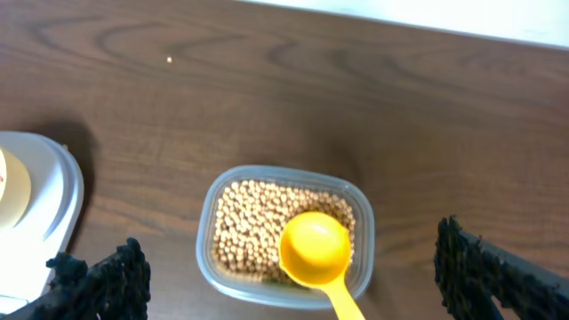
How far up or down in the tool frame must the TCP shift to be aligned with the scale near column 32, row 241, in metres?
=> down: 0.119 metres
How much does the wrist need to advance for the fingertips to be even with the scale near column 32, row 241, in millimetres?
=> 147 millimetres
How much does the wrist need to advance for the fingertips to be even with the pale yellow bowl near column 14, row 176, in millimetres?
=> 156 millimetres
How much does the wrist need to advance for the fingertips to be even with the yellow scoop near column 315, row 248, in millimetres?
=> 137 millimetres
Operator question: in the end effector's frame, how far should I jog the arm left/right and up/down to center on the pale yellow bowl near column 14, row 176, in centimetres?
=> left: 24.4 centimetres, then down: 5.2 centimetres
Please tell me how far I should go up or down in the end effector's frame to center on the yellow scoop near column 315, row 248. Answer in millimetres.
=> down: 116 millimetres
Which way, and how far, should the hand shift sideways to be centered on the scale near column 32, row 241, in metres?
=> left: 0.245 metres
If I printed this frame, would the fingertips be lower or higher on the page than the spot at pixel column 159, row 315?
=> higher
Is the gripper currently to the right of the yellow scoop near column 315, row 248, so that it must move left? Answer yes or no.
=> no
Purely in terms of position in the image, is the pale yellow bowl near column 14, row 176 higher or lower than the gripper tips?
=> higher
